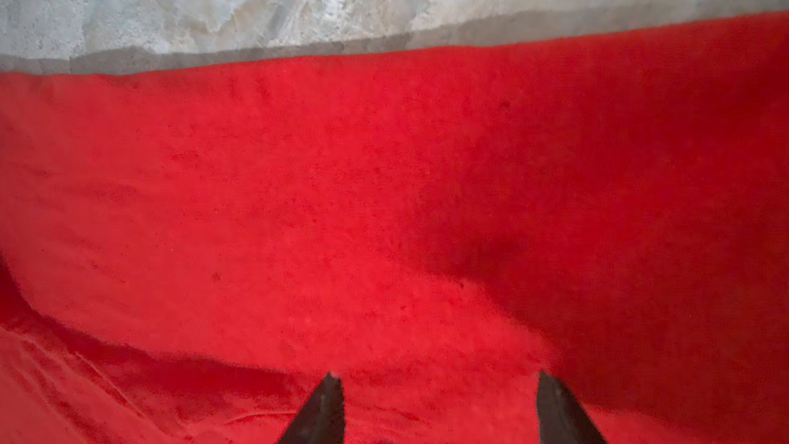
Query: Is the pointing axis of your fingers within 0.03m of the red cloth at (x=724, y=220)? (yes/no)
Result: No
Query: What advance is still needed to bring the fingertips level with the red cloth at (x=724, y=220)? Answer in m.
Result: Looks like 0.015m.
